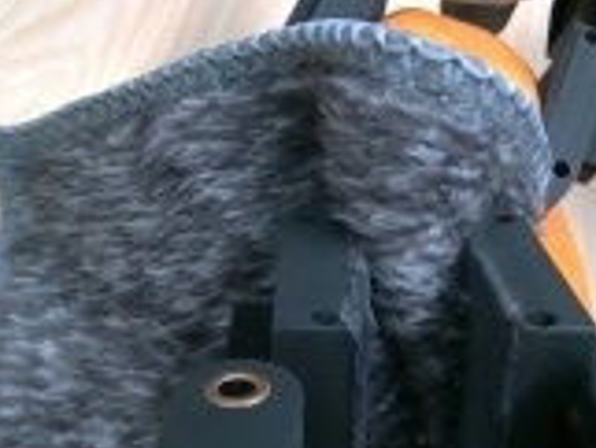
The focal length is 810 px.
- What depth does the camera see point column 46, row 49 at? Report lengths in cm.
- 31.1 cm
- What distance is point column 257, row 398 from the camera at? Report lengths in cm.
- 6.9 cm
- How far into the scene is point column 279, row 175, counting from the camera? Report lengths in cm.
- 9.7 cm
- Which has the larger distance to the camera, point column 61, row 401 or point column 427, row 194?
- point column 61, row 401
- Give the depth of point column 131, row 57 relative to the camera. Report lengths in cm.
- 32.0 cm
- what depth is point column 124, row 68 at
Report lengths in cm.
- 31.5 cm
